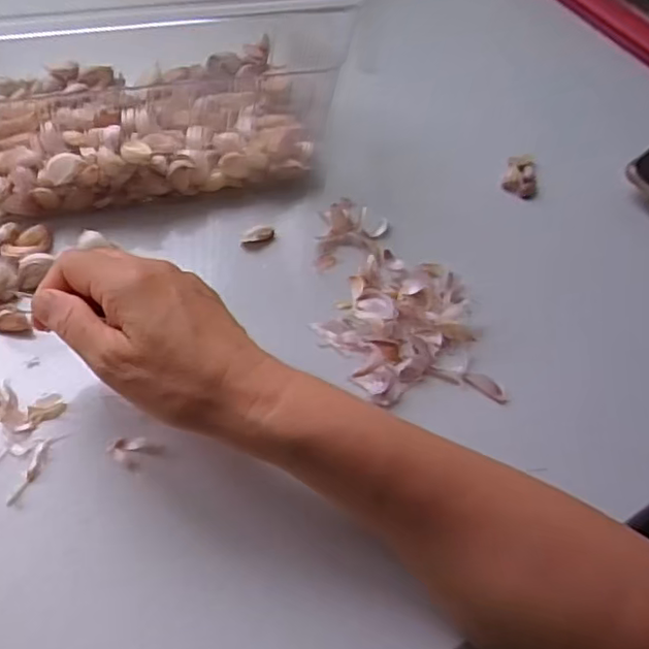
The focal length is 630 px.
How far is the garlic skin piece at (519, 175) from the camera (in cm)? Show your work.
Opposite edges: (523, 156), (523, 200)
Actual size ≈ 3.3 cm
Size in the image = 200 - 156 = 44 px
Distance from the camera = focal length × actual size / size in the image = 630 × 3.3 / 44 = 47.2 cm
